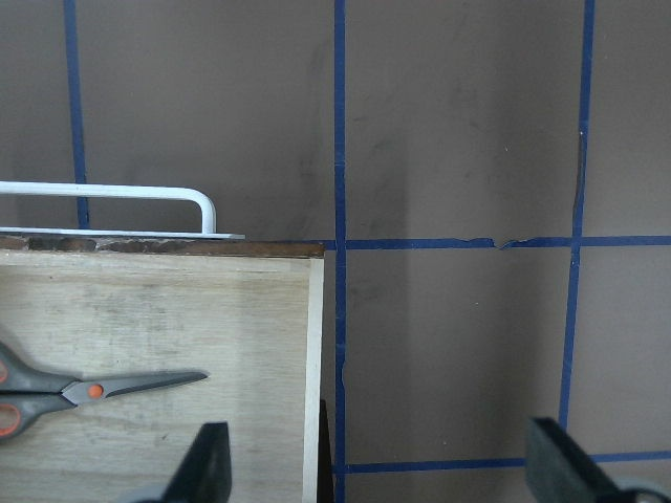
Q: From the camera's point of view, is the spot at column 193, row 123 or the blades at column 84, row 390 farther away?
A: It's the spot at column 193, row 123.
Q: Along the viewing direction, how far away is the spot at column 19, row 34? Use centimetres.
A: I'd say 43.3 cm.
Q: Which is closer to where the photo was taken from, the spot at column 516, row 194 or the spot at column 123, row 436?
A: I'd say the spot at column 123, row 436.
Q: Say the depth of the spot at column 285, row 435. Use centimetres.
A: The spot at column 285, row 435 sits about 37.0 cm away.
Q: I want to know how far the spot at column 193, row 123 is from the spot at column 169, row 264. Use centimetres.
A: 18.9 cm or so.
